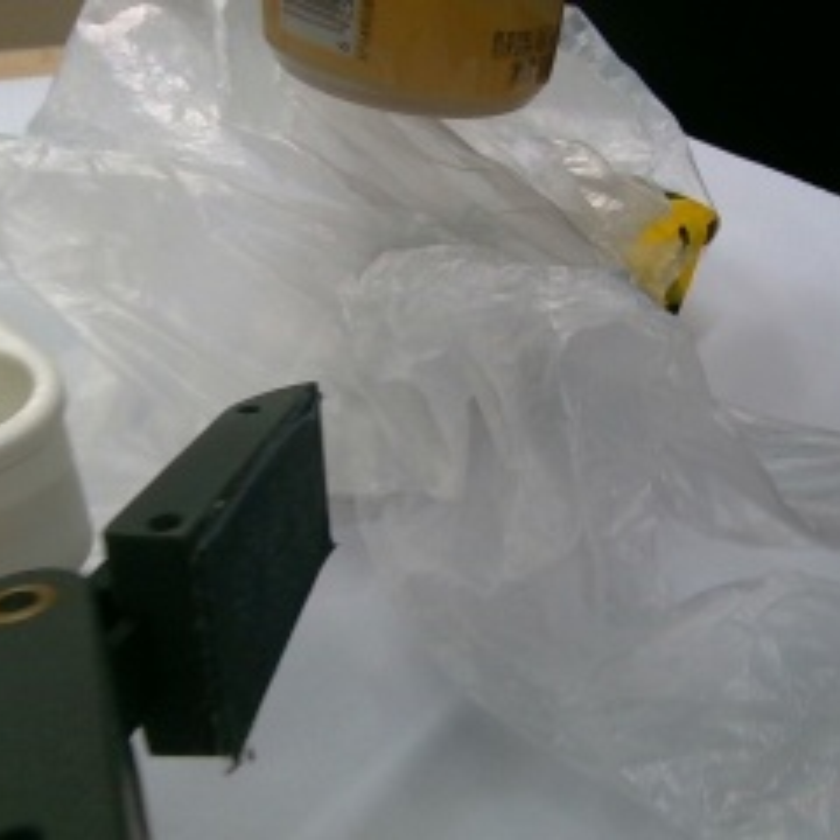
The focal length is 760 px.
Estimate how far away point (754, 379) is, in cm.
24.6
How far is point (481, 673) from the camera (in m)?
0.15
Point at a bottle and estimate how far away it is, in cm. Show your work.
Position in the image: (418, 57)
Endpoints: (281, 57), (551, 57)
Apparent size = 551 - 281 = 270 px
Actual size ≈ 5.3 cm
Depth = focal length × actual size / apparent size = 760 × 5.3 / 270 = 14.9 cm
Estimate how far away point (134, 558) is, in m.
0.06
